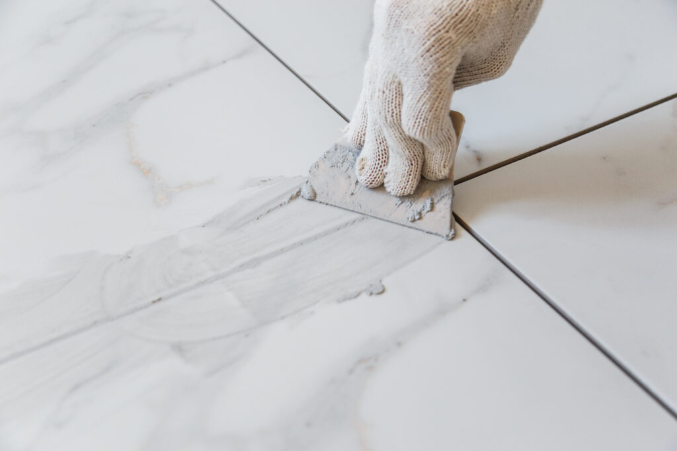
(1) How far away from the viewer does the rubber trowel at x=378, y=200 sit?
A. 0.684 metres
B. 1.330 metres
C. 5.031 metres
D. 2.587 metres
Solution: A
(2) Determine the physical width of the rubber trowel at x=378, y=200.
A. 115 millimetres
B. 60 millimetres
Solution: A
